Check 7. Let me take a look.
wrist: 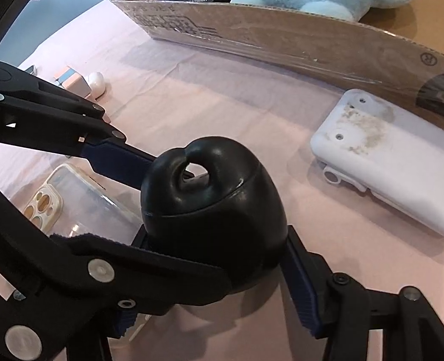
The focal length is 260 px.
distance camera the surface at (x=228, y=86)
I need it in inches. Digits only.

8.4

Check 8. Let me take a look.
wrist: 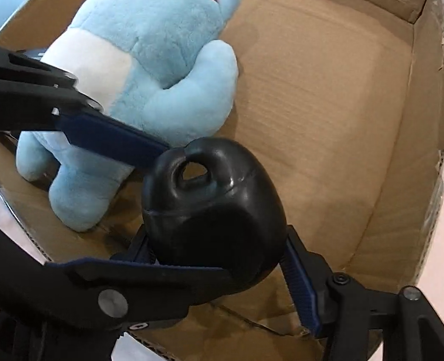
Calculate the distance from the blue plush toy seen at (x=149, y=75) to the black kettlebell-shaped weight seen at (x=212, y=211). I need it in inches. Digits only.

4.1

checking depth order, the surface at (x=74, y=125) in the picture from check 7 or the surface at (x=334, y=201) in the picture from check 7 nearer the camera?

surface at (x=74, y=125) in the picture from check 7

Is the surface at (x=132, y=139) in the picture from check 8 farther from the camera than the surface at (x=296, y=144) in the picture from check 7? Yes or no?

No

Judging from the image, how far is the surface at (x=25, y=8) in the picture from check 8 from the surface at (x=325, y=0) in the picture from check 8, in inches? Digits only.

14.4

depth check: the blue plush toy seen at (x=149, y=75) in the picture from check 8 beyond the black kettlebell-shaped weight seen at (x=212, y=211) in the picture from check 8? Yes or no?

Yes

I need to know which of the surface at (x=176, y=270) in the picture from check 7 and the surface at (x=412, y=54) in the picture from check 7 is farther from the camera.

surface at (x=412, y=54) in the picture from check 7

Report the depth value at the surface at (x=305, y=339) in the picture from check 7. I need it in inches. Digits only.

4.2

